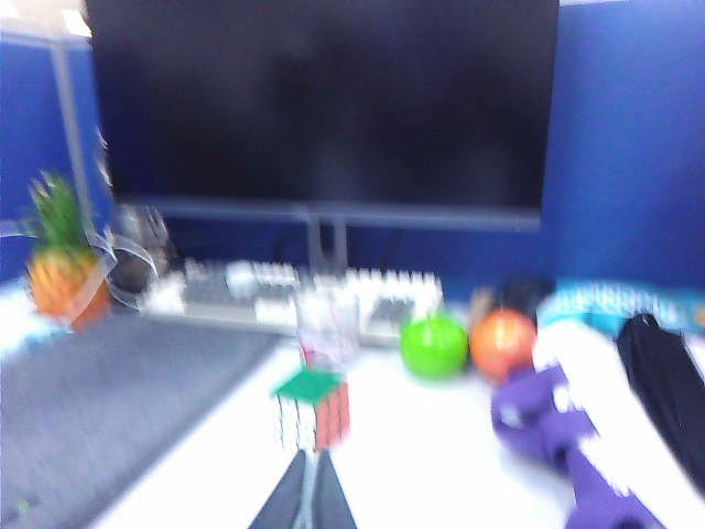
Estimate the straight-line distance from the gripper tips to the cube at (314,409). Roughly is fine. Tell me briefly. Looks like 35 cm.
